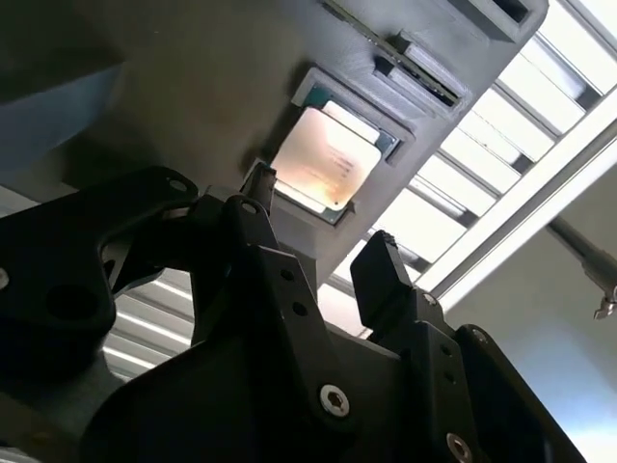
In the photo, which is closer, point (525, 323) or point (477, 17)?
point (477, 17)

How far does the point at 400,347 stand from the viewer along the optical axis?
0.327 feet

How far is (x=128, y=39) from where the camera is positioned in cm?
16.1

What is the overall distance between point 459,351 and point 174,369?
68 millimetres

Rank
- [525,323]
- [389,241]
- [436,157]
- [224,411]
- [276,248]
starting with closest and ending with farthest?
[224,411] < [276,248] < [389,241] < [436,157] < [525,323]

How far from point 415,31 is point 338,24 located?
3.3 cm

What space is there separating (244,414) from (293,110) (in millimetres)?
144

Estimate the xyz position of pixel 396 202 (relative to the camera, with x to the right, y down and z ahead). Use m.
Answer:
(0.050, -0.016, 0.213)

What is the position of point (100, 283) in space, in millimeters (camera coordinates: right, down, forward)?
(-37, 9, 68)

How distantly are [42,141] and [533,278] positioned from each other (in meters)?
0.547

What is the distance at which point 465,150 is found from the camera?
0.649ft

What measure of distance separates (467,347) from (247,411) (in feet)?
0.228

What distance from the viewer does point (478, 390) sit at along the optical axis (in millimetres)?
98

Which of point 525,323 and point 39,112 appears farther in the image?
point 525,323

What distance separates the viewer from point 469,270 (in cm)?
24.0

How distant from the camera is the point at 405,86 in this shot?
0.151m

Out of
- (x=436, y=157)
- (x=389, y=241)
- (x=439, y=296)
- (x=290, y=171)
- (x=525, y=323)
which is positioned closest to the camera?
(x=389, y=241)

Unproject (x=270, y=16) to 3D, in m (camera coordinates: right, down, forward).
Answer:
(-0.016, -0.089, 0.158)

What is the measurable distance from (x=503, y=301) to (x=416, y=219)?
37.5 cm

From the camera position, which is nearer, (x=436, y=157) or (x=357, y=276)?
(x=357, y=276)

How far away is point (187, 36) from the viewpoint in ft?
0.527

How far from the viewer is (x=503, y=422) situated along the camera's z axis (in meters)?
0.089

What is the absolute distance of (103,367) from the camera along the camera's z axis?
6.5cm
